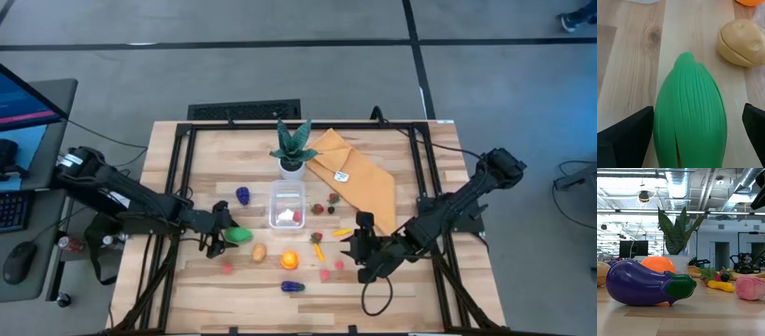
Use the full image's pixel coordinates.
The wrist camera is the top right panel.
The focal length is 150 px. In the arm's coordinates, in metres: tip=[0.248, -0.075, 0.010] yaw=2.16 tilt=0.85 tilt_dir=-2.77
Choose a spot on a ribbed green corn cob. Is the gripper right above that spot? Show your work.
Ribbed green corn cob: at (690, 119)
Where the gripper would land: (697, 112)
Offset right in the picture ≈ -0.011 m
Offset up in the picture ≈ -0.011 m
Picture right, in the arm's axes = (cos(yaw), sin(yaw)) = (cos(2.16), sin(2.16)) = (-0.556, 0.831)
Picture up, in the arm's axes = (-sin(yaw), cos(yaw)) = (-0.831, -0.556)
Move = offset right × picture right + offset up × picture up = -0.011 × (-0.556, 0.831) + (-0.011) × (-0.831, -0.556) = (0.015, -0.003) m
New position = tip + move = (0.248, -0.075) + (0.015, -0.003) = (0.263, -0.078) m
Distance to move = √(0.015² + (-0.003)²) = 0.015 m
Lined up (within 0.02 m)? 0.015 < 0.02, so yes
